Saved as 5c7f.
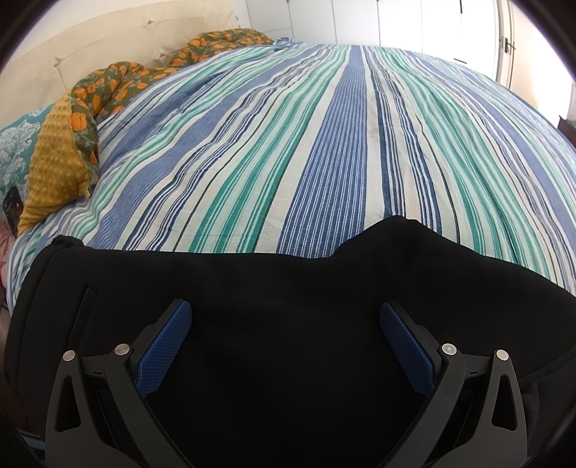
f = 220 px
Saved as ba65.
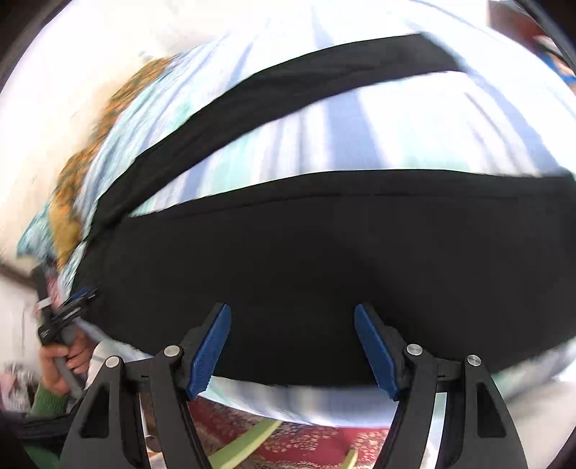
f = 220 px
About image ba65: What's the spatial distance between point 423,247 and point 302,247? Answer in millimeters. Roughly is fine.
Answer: 76 millimetres
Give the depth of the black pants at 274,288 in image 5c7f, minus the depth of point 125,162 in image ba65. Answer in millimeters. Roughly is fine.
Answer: -301 millimetres
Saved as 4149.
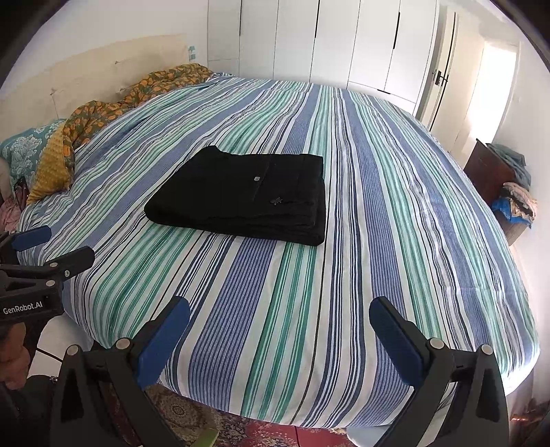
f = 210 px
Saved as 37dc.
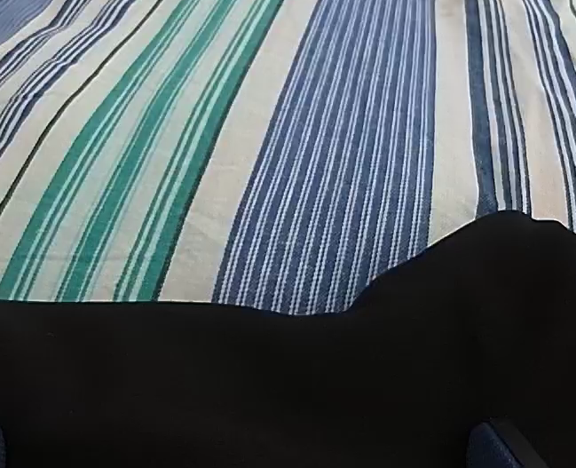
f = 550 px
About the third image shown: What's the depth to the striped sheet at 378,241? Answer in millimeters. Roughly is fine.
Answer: 335 millimetres
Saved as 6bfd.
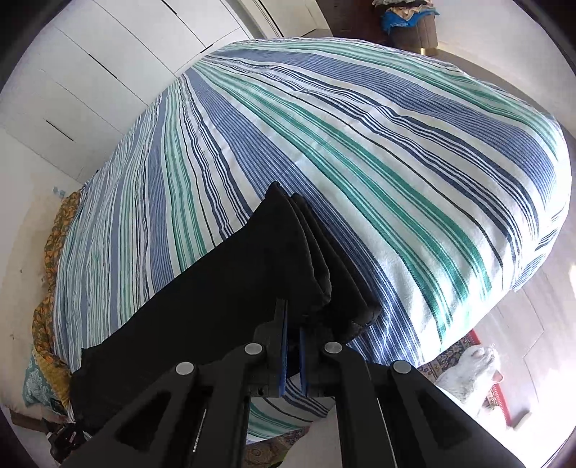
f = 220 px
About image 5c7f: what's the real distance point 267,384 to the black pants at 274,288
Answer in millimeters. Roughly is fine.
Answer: 48 millimetres
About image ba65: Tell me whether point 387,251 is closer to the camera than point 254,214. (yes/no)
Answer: yes
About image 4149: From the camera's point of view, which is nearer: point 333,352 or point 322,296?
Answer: point 333,352
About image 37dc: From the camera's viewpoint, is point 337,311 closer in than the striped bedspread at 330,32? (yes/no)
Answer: yes
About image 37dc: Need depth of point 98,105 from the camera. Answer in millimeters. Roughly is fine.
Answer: 176 millimetres
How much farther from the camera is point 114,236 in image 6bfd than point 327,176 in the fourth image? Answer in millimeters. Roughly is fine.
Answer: 285 millimetres
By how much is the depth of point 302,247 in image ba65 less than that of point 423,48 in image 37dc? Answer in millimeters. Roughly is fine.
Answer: 48 millimetres
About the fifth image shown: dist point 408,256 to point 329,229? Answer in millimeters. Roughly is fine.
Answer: 69 millimetres
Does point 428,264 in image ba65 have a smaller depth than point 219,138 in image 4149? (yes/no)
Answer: yes
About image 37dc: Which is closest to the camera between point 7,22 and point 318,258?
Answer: point 318,258
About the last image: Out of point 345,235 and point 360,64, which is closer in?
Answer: point 345,235
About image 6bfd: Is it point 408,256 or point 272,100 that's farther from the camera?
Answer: point 272,100
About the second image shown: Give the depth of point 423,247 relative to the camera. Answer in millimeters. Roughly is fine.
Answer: 113 millimetres
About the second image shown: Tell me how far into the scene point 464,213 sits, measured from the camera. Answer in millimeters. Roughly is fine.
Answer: 106 millimetres
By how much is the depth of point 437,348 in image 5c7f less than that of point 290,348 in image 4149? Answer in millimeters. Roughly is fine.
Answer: 156 millimetres
